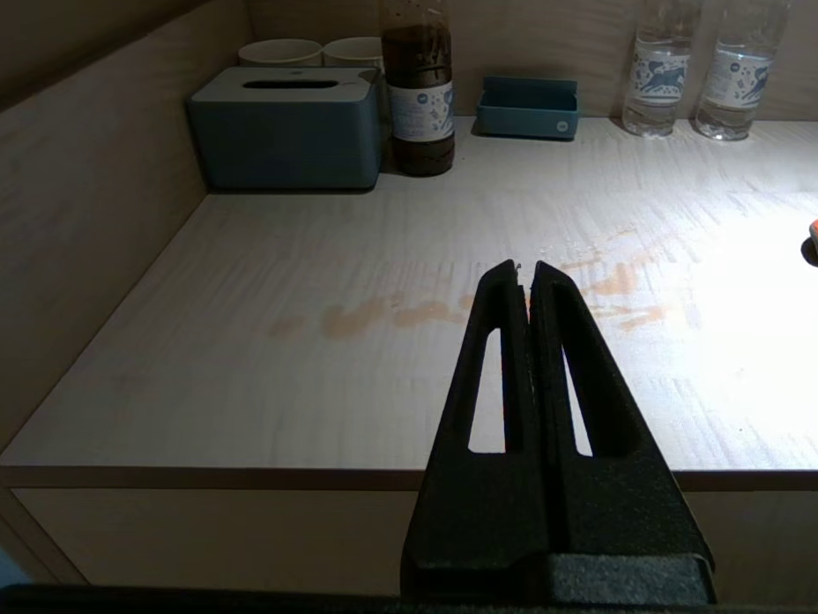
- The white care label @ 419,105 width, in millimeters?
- 58 millimeters
